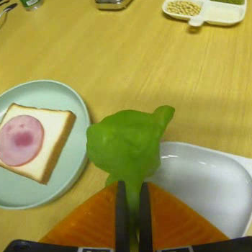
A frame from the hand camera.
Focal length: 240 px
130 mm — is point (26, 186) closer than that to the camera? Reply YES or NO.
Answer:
NO
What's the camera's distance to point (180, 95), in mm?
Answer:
approximately 300 mm
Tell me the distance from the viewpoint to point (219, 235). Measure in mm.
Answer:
approximately 88 mm
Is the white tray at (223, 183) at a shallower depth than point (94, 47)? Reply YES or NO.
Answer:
YES
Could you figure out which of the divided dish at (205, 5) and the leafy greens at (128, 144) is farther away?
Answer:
the divided dish
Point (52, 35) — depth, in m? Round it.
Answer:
approximately 0.46 m
